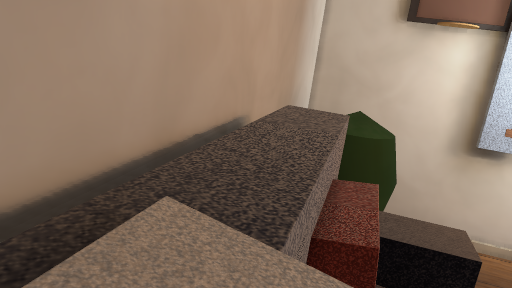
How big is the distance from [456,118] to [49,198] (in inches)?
103.51

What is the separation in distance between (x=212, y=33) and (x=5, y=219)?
2.191 ft

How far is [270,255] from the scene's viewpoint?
35.0cm

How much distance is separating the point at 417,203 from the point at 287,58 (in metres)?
1.59

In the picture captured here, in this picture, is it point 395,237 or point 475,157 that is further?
point 475,157

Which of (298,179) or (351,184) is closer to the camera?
(298,179)

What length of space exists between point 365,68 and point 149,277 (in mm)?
2646

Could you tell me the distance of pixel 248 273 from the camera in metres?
0.31

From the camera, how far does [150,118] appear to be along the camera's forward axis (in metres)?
0.80

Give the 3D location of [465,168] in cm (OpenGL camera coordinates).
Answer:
(144.1, -16.9, -263.7)

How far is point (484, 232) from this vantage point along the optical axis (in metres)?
2.68

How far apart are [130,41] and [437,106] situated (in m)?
2.42

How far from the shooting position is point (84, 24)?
56.9 cm

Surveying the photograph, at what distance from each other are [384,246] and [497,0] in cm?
198.1

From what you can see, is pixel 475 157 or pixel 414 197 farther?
pixel 414 197

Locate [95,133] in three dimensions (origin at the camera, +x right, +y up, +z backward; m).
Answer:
(-0.268, 0.018, -0.640)

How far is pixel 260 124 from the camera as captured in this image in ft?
3.15

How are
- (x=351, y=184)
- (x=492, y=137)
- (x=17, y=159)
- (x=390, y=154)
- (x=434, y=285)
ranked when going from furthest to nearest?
(x=492, y=137) → (x=390, y=154) → (x=434, y=285) → (x=351, y=184) → (x=17, y=159)

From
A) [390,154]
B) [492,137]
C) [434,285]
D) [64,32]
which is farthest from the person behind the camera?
[492,137]

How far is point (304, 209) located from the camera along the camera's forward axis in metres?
0.50

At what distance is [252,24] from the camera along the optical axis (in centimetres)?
129.2

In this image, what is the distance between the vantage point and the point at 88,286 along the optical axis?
0.25 metres

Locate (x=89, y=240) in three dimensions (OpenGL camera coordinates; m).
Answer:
(-0.149, -0.087, -0.344)
